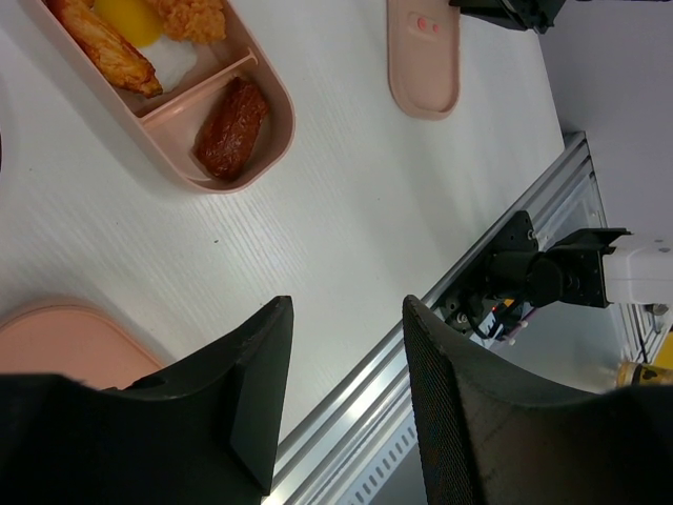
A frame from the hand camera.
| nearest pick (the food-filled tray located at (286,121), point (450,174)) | the food-filled tray located at (286,121) |
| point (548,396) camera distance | 7 cm |
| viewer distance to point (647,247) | 37 cm |
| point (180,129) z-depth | 29 cm |
